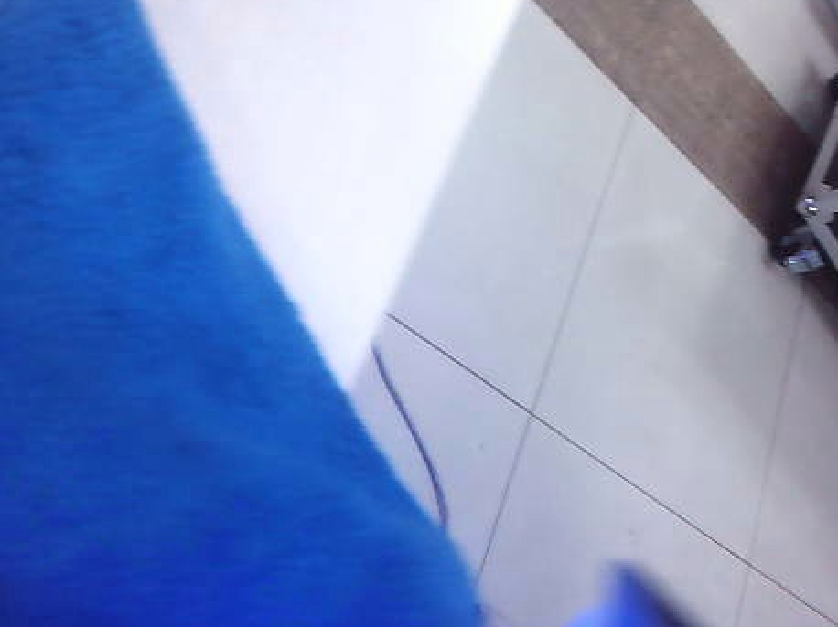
Q1. how much do we shift the wrist sideways to center the fingers on the rag at (42, 382)
I need it in cm.
A1. Left: 4.7 centimetres

Q2. What's the approach distance from the fingertips to the rag at (42, 382)? I need it in cm.
A2. About 4.8 centimetres

